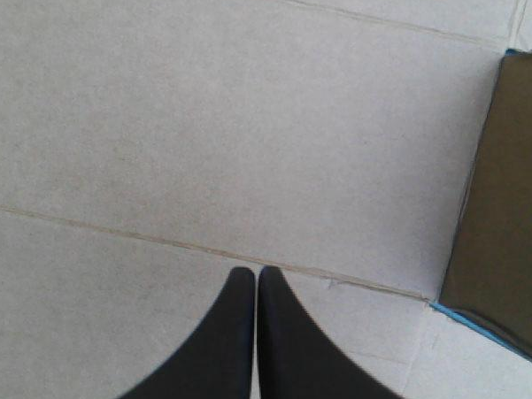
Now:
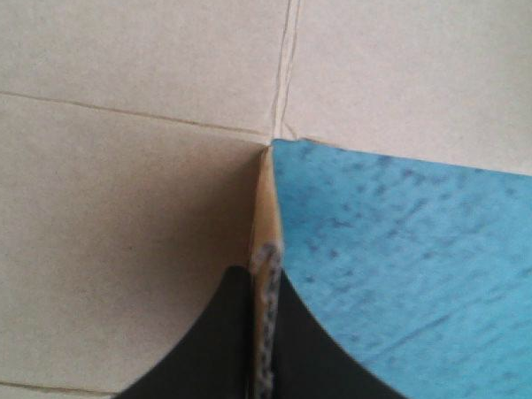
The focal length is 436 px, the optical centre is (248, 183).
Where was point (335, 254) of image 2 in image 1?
out of view
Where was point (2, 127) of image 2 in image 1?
[353, 62]
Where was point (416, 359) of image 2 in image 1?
out of view
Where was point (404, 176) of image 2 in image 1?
out of view
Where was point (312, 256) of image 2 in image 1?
out of view
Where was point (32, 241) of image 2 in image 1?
[367, 161]
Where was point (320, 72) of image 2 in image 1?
out of view
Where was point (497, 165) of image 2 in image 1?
out of view
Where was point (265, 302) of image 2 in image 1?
on the gripper
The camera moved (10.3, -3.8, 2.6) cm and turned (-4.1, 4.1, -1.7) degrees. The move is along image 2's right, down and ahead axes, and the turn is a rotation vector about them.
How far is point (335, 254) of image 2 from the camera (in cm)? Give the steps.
In image 1: out of view, so can't triangulate
Estimated depth ≈ 15.0 cm
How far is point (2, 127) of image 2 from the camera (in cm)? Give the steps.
In image 1: (353, 62)
Lens distortion: small
With the camera's turn undone = (353, 62) rotated by (4.1, -4.1, 1.7) degrees = (326, 33)
Shift in x = 326 − 2 = 324 px
Pixels from centre = 326 − 248 = 78 px
Depth = (focal length × move right − pixels from centre × move ahead) ÷ shift = (436 × 10.3 − 78 × 2.6) ÷ 324 = (4490.8 − 202.8) ÷ 324 = 4288 ÷ 324 = 13.2 cm
